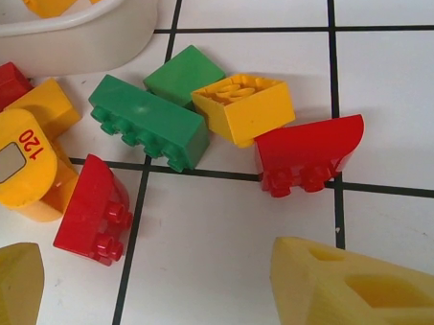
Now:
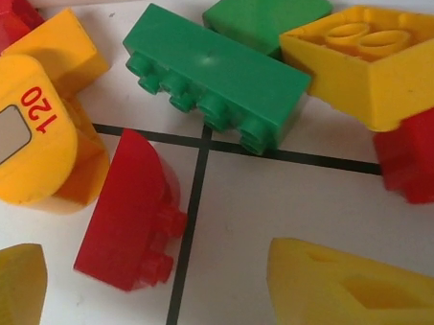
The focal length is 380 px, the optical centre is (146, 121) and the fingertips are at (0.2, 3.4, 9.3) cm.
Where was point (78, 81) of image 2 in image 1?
[58, 127]
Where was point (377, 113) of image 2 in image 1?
[234, 135]
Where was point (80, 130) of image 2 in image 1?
[60, 159]
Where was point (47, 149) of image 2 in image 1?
[36, 169]
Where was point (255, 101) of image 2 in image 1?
[170, 133]
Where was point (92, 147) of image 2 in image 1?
[68, 172]
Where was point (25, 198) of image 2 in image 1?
[21, 203]
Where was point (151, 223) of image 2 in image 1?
[104, 214]
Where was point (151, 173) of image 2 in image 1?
[105, 182]
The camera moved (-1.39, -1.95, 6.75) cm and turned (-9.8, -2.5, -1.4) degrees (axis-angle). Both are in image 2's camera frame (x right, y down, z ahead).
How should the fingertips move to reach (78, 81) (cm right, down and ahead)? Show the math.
In image 1: (58, 127)
Lens distortion: small
With the camera's turn undone = (58, 127) rotated by (9.8, 2.5, 1.4) degrees = (75, 60)
Shift in y = 60 - 81 = -21 px
Pixels from centre = 60 - 121 = -61 px
Depth = (focal length * move down - pixels from centre * move ahead) / shift = (380 * (-1.95) - (-61) * 6.75) / (-21) = (-741 - (-411.75)) / (-21) = -329.25 / (-21) = 15.7 cm
Right of the camera = (x - centre x) * depth / focal length = (78 - 146) * 15.7 / 380 = -2.8 cm
Down from the camera = (y - centre y) * depth / focal length = (81 - 121) * 15.7 / 380 = -1.7 cm
From the fingertips = (right, down, depth) - fingertips = (-2.8, -1.7, 15.7) - (0.2, 3.4, 9.3) = (-3.0, -5.1, 6.4) cm
Between the fingers? no
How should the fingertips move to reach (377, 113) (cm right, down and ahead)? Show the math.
In image 1: (234, 135)
Lens distortion: small
With the camera's turn undone = (234, 135) rotated by (9.8, 2.5, 1.4) degrees = (253, 72)
Shift in x = 253 - 377 = -124 px
Pixels from centre = 253 - 146 = 107 px
Depth = (focal length * move right - pixels from centre * move ahead) / shift = (380 * (-1.39) - 107 * 6.75) / (-124) = (-528.2 - 722.25) / (-124) = -1250.45 / (-124) = 10.1 cm
Right of the camera = (x - centre x) * depth / focal length = (377 - 146) * 10.1 / 380 = 6.1 cm
Down from the camera = (y - centre y) * depth / focal length = (113 - 121) * 10.1 / 380 = -0.2 cm
From the fingertips = (right, down, depth) - fingertips = (6.1, -0.2, 10.1) - (0.2, 3.4, 9.3) = (5.9, -3.6, 0.8) cm
Between the fingers? no
